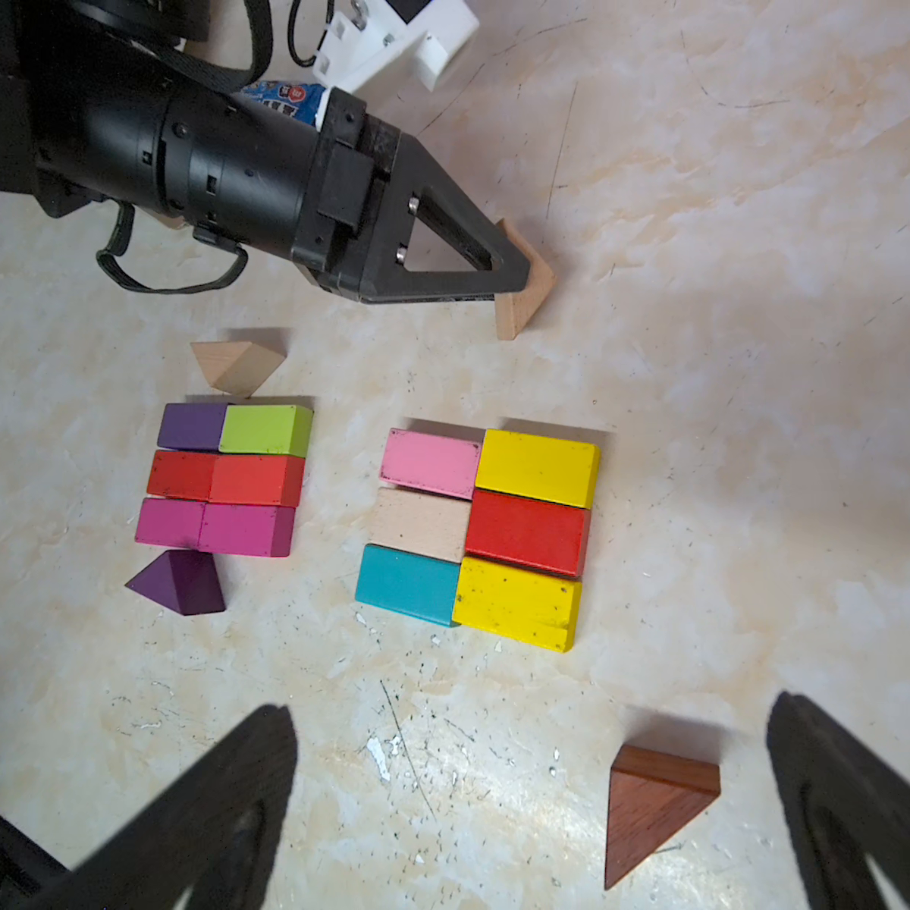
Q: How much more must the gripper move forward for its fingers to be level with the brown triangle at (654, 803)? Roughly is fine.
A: approximately 6cm
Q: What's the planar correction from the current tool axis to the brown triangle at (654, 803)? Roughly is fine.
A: right 5cm; down 12cm
